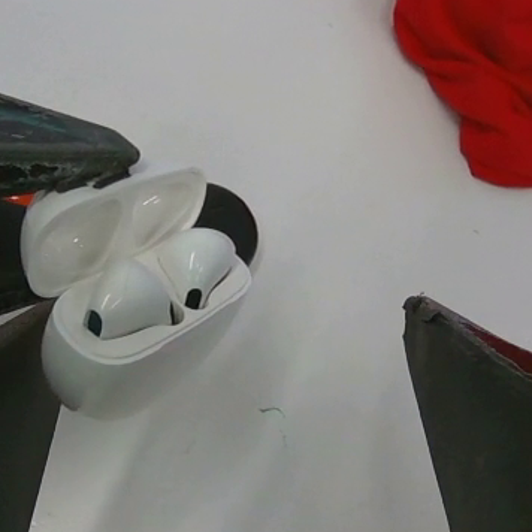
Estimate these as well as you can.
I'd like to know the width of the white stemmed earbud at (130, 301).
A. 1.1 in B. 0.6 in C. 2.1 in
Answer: B. 0.6 in
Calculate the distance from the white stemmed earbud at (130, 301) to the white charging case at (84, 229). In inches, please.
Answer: 0.6 in
